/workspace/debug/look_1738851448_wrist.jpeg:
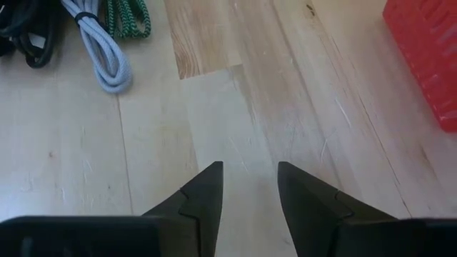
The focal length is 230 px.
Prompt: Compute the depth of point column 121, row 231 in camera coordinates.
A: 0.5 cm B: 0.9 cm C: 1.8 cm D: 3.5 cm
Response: D

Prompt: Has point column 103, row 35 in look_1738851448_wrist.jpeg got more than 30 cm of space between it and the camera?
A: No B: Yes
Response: A

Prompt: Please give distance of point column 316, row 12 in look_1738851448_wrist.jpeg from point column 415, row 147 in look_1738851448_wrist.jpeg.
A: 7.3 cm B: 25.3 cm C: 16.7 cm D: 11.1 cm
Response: D

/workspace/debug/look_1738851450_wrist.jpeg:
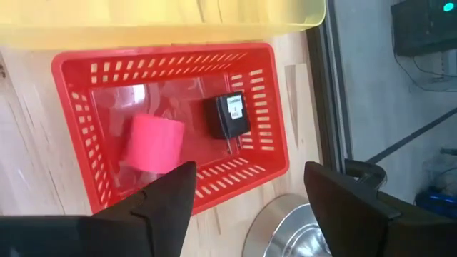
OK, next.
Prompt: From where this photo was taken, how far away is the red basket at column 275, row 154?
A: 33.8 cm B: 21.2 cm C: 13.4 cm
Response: B

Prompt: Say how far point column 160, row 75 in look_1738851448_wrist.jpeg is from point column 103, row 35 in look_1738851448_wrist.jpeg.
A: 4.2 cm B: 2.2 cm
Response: A

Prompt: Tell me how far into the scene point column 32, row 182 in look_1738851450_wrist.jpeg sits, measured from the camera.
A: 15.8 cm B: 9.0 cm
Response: A

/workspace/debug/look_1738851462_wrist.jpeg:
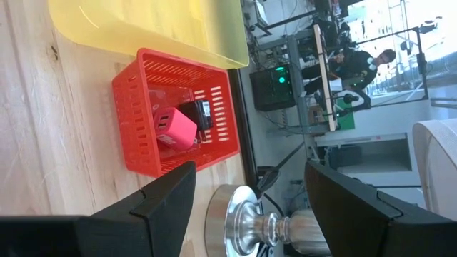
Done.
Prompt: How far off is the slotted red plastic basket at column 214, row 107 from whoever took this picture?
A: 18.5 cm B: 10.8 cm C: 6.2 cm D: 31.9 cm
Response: D

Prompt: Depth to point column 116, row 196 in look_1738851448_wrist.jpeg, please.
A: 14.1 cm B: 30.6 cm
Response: A

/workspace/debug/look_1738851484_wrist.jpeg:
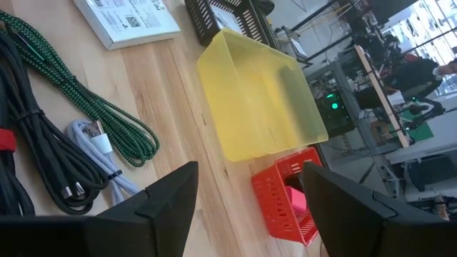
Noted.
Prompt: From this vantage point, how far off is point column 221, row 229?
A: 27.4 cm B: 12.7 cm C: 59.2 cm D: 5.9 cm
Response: A

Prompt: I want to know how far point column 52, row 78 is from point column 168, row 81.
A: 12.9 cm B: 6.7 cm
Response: A

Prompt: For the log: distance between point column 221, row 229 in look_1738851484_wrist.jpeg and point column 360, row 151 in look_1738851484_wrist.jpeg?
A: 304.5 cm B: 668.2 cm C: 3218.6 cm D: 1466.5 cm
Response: A

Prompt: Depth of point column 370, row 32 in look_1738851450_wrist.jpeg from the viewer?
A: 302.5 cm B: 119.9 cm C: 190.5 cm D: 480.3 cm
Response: C

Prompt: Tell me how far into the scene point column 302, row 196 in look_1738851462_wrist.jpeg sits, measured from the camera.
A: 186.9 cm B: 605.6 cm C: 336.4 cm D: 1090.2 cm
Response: C

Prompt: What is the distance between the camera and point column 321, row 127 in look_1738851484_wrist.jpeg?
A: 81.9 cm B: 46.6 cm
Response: B

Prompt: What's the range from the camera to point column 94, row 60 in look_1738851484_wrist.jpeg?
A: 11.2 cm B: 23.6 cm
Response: B

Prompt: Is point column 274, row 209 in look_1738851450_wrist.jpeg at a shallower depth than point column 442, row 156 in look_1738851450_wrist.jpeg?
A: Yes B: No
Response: A

